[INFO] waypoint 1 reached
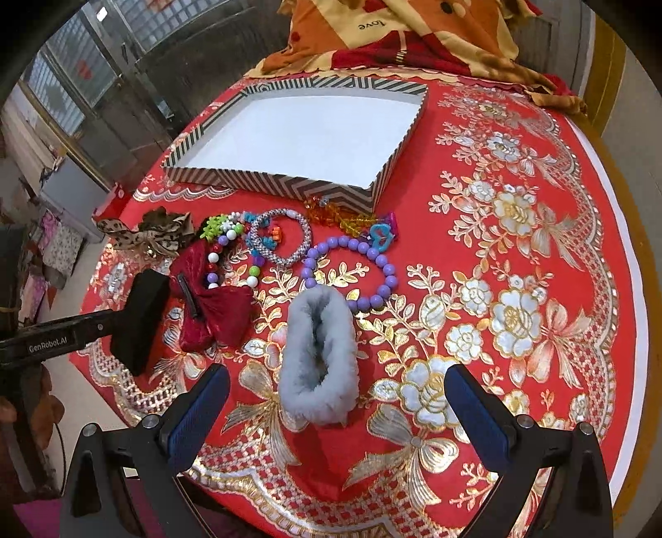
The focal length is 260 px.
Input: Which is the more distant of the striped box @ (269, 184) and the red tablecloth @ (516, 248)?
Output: The striped box.
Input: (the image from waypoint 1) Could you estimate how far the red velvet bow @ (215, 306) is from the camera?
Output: Approx. 18.8 cm.
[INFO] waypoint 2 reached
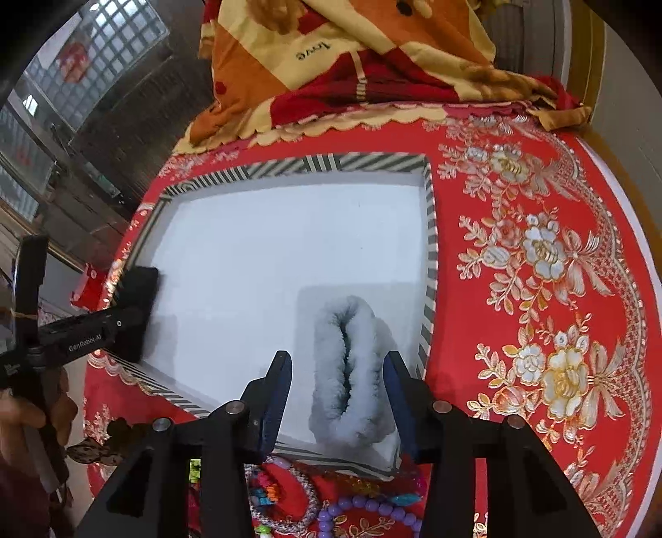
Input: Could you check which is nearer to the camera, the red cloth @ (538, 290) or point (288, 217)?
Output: The red cloth @ (538, 290).
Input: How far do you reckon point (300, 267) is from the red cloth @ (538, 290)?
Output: Approx. 19.3 cm.
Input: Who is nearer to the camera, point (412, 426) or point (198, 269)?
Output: Point (412, 426).
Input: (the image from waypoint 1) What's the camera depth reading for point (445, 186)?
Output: Approx. 21.1 cm.
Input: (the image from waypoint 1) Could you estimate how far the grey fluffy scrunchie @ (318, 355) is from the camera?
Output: Approx. 15.1 cm.
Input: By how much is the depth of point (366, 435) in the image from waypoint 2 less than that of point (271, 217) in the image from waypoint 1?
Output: 11.5 cm.
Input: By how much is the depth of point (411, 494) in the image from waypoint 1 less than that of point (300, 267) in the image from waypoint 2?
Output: 7.7 cm.
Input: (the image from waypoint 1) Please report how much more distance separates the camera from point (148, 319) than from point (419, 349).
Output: Approx. 3.6 cm.
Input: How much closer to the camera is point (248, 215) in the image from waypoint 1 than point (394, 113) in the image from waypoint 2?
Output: 3.9 cm.
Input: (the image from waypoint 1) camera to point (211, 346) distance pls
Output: Approx. 19.7 cm.
